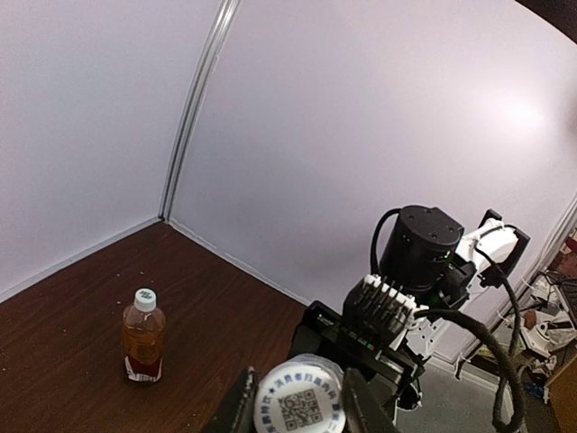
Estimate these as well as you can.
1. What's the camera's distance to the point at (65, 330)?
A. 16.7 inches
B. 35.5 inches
A. 16.7 inches
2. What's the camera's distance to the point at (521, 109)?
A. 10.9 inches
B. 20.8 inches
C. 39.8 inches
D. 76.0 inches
B. 20.8 inches
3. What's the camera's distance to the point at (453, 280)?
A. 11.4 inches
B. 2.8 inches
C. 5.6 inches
A. 11.4 inches
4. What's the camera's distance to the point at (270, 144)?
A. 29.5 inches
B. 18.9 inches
A. 29.5 inches
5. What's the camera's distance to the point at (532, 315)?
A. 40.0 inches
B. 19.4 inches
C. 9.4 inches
A. 40.0 inches
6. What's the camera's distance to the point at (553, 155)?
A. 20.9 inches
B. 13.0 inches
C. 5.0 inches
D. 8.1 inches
A. 20.9 inches
